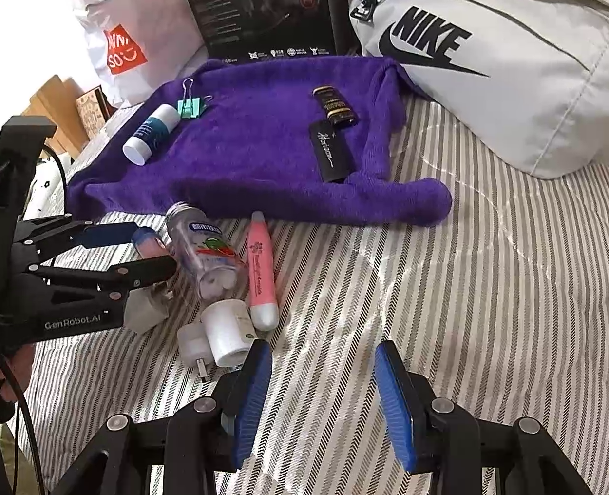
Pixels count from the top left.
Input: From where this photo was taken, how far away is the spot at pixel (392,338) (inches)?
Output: 6.4 in
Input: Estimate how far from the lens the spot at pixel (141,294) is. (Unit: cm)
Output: 18.6 cm
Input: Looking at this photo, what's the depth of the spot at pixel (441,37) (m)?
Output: 0.194 m
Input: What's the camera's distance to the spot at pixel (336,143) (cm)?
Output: 23.7 cm
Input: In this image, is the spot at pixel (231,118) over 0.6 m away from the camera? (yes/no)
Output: no
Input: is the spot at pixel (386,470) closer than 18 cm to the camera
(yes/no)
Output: yes
